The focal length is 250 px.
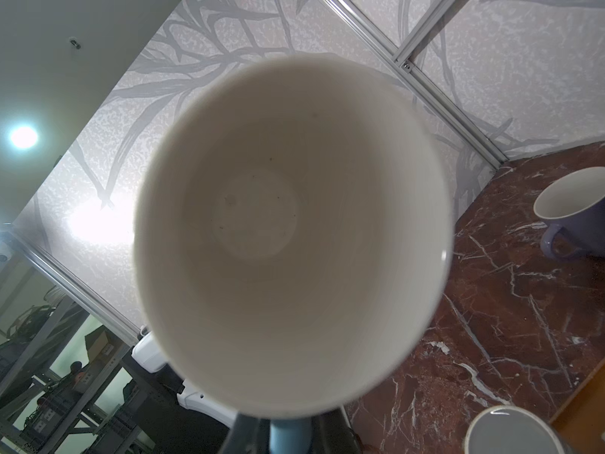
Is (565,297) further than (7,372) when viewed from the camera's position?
No

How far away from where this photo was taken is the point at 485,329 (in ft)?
1.47

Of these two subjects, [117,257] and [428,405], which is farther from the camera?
[117,257]

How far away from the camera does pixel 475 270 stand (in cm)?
55.3

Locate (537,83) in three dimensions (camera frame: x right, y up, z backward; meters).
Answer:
(0.477, 0.274, -0.557)

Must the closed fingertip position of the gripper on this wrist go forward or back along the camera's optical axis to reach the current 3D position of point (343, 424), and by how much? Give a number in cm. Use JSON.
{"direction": "back", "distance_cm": 2.8}

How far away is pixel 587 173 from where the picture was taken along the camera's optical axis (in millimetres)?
392

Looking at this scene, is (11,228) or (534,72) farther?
(11,228)

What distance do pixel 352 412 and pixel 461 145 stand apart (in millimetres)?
719

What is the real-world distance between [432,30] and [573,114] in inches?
13.05

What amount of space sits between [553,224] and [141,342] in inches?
24.95

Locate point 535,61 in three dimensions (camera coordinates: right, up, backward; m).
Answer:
(0.449, 0.300, -0.529)

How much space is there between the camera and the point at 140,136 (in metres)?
0.68

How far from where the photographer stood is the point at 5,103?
1.42 metres

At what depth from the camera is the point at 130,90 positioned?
0.67 meters

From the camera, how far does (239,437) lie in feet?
0.19

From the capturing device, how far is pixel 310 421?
0.07 m

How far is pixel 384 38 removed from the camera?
706mm

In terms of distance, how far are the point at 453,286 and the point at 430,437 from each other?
0.913 feet

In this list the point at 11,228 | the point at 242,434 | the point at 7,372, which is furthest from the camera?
the point at 7,372

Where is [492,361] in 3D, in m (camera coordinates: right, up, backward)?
(0.287, -0.191, -0.406)

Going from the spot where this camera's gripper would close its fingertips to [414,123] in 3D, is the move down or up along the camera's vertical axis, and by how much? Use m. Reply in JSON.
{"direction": "up", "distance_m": 0.075}

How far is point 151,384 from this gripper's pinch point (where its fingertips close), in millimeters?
454

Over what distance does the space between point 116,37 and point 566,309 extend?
2.36 meters

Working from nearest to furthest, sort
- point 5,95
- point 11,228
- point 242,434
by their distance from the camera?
1. point 242,434
2. point 11,228
3. point 5,95

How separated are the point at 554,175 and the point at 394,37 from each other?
1.564 ft

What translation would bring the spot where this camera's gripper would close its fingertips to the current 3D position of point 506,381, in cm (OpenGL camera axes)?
(28.9, -15.0, -28.0)
